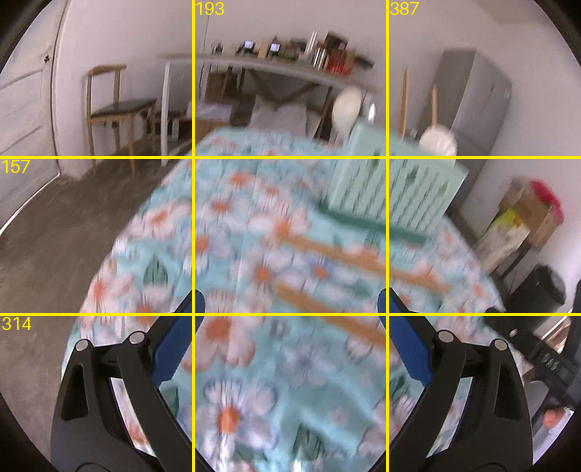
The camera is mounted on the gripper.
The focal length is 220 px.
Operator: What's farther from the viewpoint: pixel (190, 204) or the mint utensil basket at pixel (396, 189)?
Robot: the mint utensil basket at pixel (396, 189)
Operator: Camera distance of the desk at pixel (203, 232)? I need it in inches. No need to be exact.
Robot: 8 inches
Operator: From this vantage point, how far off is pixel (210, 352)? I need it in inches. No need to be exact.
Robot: 5 inches
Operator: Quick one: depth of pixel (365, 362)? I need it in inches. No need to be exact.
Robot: 6 inches
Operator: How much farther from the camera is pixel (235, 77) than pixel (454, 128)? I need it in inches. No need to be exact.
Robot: 10 inches
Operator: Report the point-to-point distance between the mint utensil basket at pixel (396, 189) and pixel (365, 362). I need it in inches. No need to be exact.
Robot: 8 inches
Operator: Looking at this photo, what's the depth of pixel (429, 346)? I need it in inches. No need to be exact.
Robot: 2 inches
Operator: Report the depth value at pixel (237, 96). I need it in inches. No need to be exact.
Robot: 71 inches
